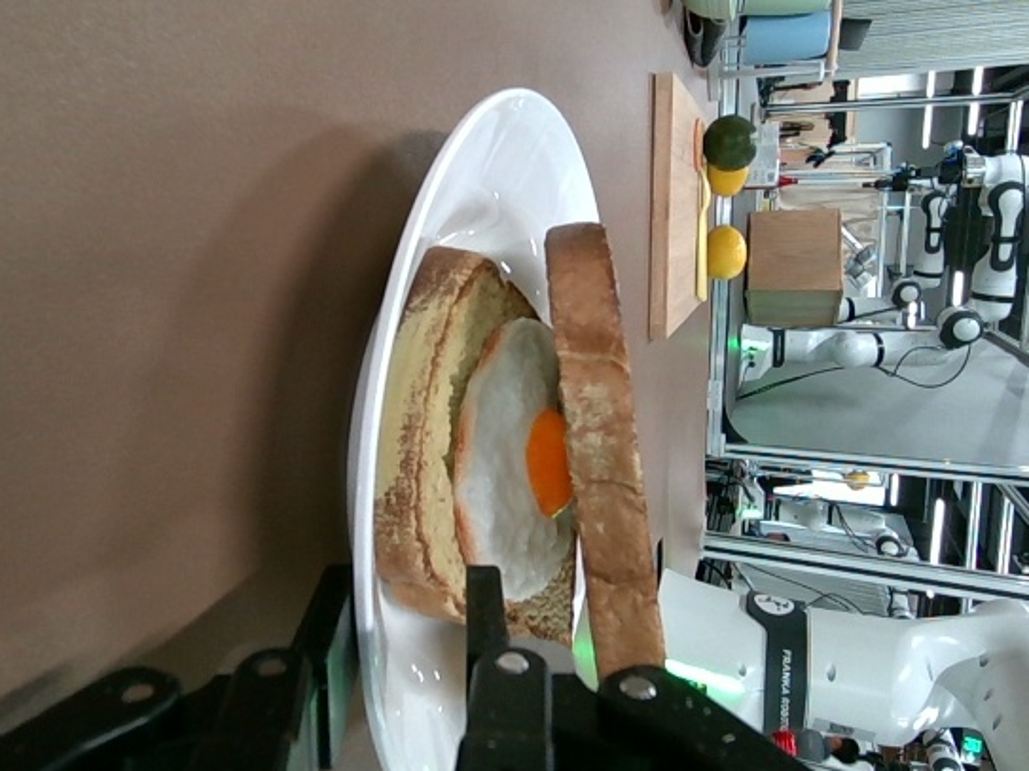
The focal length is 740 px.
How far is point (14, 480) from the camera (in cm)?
10.5
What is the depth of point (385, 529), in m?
0.166
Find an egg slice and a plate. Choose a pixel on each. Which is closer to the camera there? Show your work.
Egg slice: pixel (510, 457), depth ≈ 20.5 cm
Plate: pixel (505, 180), depth ≈ 23.3 cm
Depths: 20.5 < 23.3
Answer: egg slice
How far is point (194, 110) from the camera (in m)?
0.135
